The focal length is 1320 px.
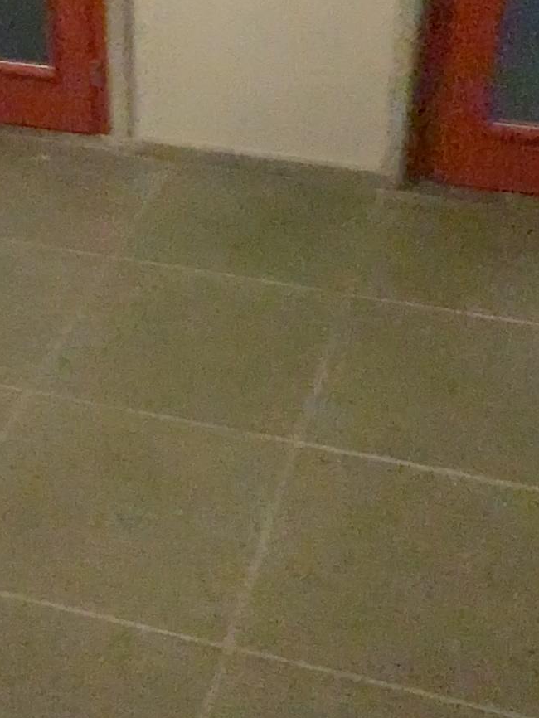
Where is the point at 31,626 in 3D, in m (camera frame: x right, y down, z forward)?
(-0.52, 0.58, 2.89)

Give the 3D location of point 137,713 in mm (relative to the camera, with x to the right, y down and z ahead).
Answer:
(-271, 724, 2724)

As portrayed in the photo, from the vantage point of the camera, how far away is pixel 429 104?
13.9 ft

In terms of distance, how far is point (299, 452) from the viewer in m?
3.36

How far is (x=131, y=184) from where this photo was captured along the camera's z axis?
436 cm

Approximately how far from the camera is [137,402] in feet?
11.5

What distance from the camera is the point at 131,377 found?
11.8ft

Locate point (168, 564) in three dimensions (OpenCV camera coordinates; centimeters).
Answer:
(-23, 47, 305)

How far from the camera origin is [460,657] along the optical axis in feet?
9.41

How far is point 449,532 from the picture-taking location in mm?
3156

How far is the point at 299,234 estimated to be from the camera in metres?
4.17

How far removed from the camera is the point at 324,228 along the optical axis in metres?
4.20
